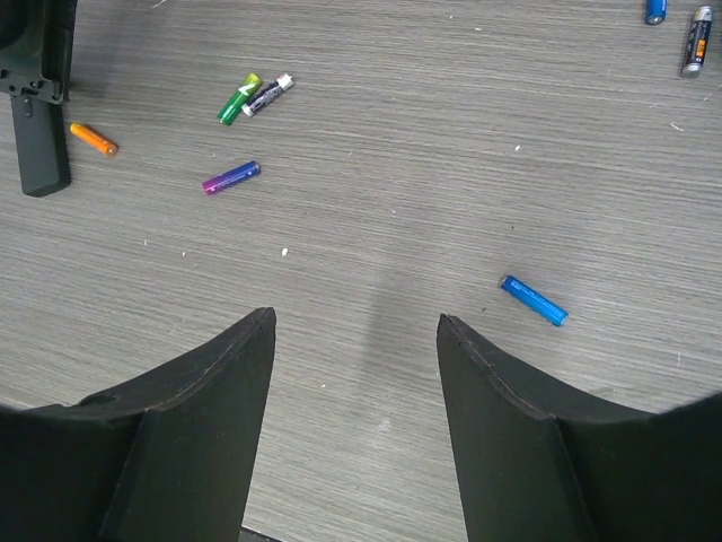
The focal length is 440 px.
straight-line distance the bench at (451,169) to the spot at pixel (331,332)	13.6 centimeters.
straight-line distance the spot at pixel (64,123) to the spot at pixel (552,312)	40.3 centimeters.
straight-line distance the spot at pixel (491,508) to the spot at pixel (281,433)	23.5 centimeters.
straight-line distance the spot at pixel (64,307) to the spot at pixel (339,455)	24.4 centimeters.
the spot at pixel (64,307)/the bench at (451,169) closer to camera	The bench at (451,169).
camera range to the spot at pixel (64,123)	36.4 centimeters.
